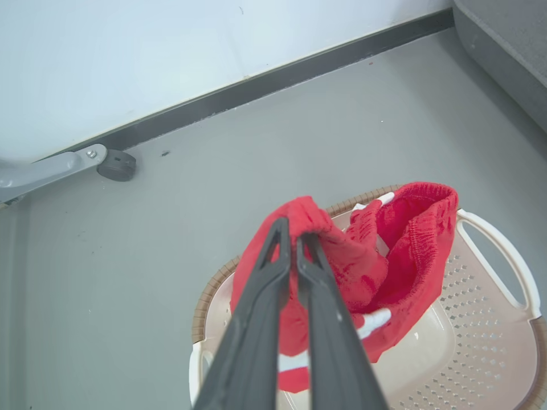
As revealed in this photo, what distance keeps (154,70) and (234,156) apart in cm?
19.1

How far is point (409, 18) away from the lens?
53.8 centimetres

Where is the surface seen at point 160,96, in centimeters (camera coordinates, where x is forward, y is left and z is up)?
(51.8, 20.3, 19.7)

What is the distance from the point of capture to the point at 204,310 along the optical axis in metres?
0.286

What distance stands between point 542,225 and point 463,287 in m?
0.253

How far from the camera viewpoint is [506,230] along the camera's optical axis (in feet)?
1.360

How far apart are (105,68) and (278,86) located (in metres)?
0.305

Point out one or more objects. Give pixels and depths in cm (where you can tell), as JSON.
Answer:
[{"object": "cream basket", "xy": [494, 341], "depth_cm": 26.3}, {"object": "red clothing", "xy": [409, 244]}]

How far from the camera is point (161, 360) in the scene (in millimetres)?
411

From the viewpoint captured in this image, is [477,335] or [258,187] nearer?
[477,335]

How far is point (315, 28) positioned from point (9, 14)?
0.439 meters

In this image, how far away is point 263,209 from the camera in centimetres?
48.9

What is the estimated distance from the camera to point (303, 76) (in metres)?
0.576

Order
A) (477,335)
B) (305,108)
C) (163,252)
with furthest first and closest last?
(305,108) > (163,252) > (477,335)

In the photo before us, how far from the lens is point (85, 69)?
43.3cm

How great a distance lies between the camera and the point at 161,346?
16.53 inches

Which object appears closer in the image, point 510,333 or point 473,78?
point 510,333

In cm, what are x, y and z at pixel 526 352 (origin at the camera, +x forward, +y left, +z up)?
(22.6, -23.4, -13.6)
